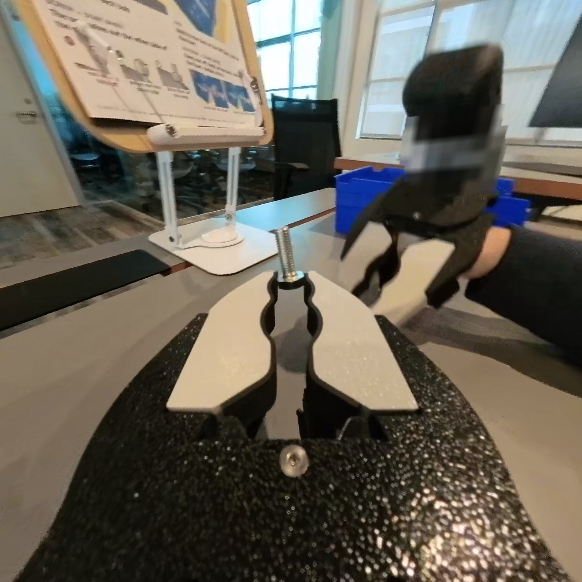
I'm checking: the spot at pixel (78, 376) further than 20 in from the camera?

no

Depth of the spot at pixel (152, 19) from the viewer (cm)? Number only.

26.2

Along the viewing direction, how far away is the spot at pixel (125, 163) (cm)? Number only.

320.9

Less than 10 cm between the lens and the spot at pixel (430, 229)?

no

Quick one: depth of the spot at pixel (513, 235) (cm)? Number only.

19.1

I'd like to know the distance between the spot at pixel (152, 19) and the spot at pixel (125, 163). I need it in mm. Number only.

3838

